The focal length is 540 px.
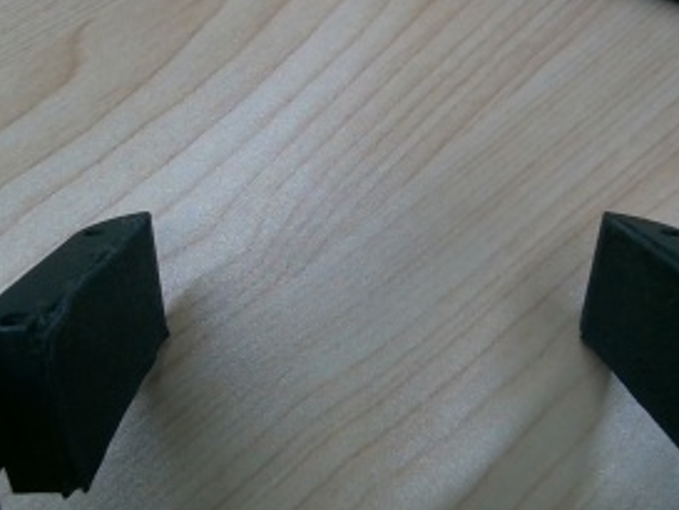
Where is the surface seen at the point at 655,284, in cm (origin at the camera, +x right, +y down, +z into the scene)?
(4.1, 0.4, 7.0)

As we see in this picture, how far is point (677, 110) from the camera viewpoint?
0.123 m

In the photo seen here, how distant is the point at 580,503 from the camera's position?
0.291 ft

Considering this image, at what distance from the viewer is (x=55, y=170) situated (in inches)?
4.54

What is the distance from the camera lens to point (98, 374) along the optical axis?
0.066 metres

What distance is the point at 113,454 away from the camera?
0.092 m

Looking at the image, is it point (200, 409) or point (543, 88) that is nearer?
point (200, 409)

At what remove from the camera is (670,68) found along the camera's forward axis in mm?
128

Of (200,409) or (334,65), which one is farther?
(334,65)

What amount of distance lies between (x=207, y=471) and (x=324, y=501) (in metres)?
0.020

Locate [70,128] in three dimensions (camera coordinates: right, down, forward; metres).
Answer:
(-0.059, -0.028, 0.120)

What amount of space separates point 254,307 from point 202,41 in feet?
0.227

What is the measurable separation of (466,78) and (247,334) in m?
0.077

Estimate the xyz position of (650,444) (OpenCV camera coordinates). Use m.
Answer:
(0.054, 0.033, 0.093)

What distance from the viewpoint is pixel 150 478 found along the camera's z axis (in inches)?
3.54

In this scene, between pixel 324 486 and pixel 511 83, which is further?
pixel 511 83

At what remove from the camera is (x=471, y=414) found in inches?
3.73

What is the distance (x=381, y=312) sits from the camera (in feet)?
0.336

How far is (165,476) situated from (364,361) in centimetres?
3.9

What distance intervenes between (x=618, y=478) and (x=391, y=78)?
0.307 feet
